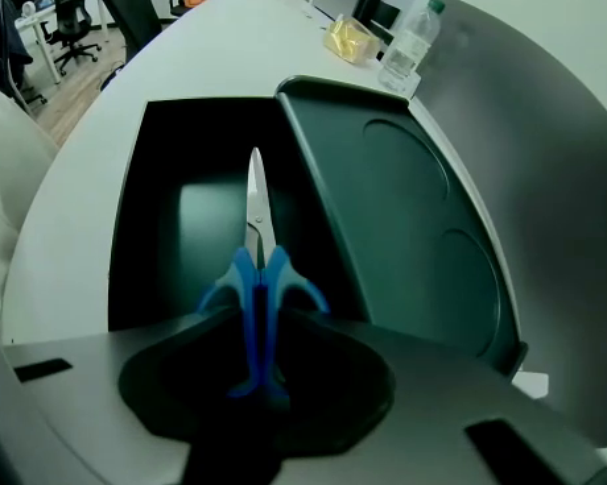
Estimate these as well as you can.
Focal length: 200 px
Is the surface at x=222, y=220 nearer to the point the photo was taken from than the lid located at x=401, y=223? Return a boolean.
False
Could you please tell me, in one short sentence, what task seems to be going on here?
A tool seems to be being put into or taken out of an open container on a table.
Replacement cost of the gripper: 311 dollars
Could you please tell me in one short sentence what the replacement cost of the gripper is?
The replacement cost of the gripper is 311 dollars.
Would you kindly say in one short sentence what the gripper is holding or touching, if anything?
The gripper appears to be holding a pair of scissors.
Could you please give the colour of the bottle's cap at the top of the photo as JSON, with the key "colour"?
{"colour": "green"}
